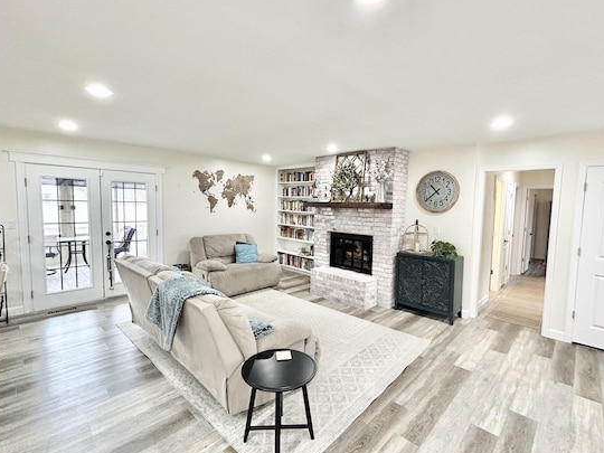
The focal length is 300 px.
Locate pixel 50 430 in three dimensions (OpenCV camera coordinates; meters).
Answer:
(-1.70, 1.39, 2.11)

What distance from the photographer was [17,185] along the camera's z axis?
4.01m

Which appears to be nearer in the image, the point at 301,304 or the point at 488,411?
the point at 488,411

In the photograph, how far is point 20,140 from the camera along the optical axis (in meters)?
3.99

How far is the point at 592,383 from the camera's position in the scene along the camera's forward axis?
2646mm

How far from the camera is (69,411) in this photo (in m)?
2.29

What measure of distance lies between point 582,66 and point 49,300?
242 inches

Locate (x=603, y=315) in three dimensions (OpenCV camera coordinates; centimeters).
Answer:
(335, 99, 324)

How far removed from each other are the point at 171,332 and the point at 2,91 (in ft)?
7.93

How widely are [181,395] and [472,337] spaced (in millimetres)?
3217

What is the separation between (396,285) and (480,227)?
1427mm

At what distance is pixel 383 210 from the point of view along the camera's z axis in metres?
4.56

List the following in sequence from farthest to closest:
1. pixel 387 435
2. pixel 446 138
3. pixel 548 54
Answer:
pixel 446 138
pixel 387 435
pixel 548 54

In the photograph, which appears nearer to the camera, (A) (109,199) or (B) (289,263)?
(A) (109,199)

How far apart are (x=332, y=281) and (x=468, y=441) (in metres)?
3.03

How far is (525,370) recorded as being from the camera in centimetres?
284

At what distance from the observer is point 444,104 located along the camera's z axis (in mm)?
2529

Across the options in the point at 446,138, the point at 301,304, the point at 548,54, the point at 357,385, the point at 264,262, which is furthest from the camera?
the point at 264,262

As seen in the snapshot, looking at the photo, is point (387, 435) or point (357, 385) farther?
point (357, 385)

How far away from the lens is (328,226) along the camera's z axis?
17.7 ft

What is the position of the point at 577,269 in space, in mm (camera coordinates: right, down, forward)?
(3180, 491, 3371)

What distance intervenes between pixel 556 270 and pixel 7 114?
21.0 ft

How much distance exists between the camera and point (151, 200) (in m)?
5.14
